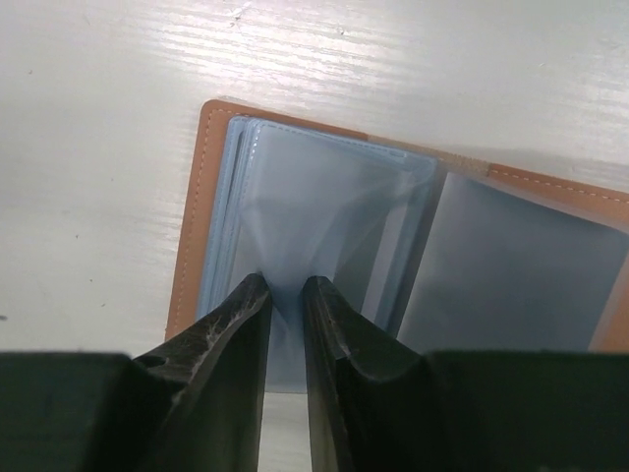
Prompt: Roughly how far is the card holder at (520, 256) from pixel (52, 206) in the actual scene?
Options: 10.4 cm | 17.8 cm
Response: 17.8 cm

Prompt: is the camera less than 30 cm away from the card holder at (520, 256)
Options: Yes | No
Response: Yes

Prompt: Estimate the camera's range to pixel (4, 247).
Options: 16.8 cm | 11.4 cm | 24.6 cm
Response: 16.8 cm

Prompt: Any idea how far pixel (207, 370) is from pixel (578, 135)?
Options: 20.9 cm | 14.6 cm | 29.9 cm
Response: 14.6 cm

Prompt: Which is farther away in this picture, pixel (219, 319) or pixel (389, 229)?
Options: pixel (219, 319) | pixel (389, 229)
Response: pixel (389, 229)

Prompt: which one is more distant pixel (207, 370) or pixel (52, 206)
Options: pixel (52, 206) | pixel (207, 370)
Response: pixel (52, 206)

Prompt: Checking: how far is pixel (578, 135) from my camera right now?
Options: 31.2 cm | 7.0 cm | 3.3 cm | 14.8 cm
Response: 14.8 cm

